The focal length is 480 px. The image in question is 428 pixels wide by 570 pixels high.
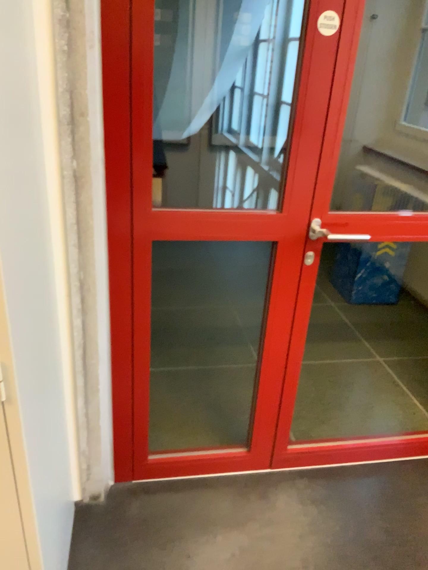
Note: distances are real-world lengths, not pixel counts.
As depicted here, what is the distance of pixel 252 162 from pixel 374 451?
2833 mm

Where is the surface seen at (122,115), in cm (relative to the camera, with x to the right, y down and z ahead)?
(-24, -44, 129)

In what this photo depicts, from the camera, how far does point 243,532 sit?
1.69 m

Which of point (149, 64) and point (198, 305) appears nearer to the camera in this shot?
point (149, 64)

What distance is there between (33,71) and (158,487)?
4.88 feet

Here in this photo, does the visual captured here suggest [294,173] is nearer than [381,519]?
Yes

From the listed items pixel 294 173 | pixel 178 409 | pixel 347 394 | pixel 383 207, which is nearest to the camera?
pixel 294 173

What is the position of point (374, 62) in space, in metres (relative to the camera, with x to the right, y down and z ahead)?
(1.39, -1.87, 4.11)

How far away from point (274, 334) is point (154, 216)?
0.59 metres

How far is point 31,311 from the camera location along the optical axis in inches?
39.8

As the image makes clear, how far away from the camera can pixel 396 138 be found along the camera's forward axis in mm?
3629

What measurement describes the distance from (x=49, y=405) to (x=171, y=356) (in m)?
1.49

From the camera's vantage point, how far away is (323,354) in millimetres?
2801

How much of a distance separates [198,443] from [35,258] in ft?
4.30

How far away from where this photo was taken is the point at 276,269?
1604 mm

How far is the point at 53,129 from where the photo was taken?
4.05 feet

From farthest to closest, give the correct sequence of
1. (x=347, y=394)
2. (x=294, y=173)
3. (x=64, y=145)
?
(x=347, y=394) > (x=294, y=173) > (x=64, y=145)

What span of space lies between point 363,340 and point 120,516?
184cm

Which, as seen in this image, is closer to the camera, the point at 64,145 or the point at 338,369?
the point at 64,145

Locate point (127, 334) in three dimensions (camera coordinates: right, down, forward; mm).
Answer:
(-289, 185, 1599)

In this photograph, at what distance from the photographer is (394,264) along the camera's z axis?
3.38 metres

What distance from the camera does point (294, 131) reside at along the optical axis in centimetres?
140

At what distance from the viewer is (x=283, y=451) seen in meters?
1.93
